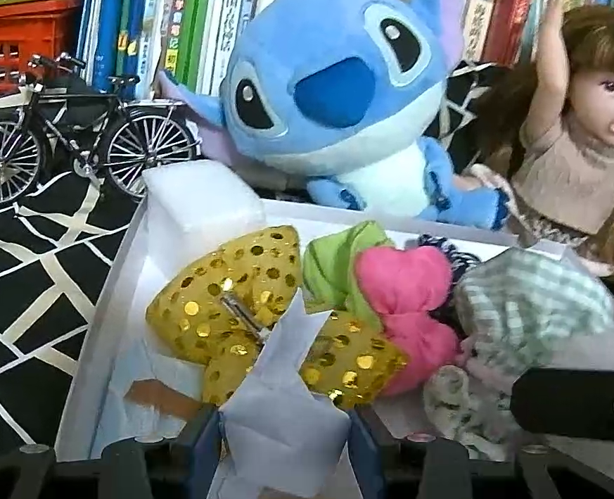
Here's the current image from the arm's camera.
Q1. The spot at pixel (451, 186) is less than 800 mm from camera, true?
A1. Yep.

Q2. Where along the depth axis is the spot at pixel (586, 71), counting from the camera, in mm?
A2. Roughly 331 mm.

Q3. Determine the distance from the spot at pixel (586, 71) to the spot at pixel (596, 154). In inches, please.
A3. Estimated: 2.6 in.

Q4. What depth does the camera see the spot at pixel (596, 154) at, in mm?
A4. Roughly 359 mm.

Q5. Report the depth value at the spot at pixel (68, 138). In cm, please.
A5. Its depth is about 34.8 cm.

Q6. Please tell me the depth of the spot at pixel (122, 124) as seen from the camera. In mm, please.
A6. It's about 345 mm away.

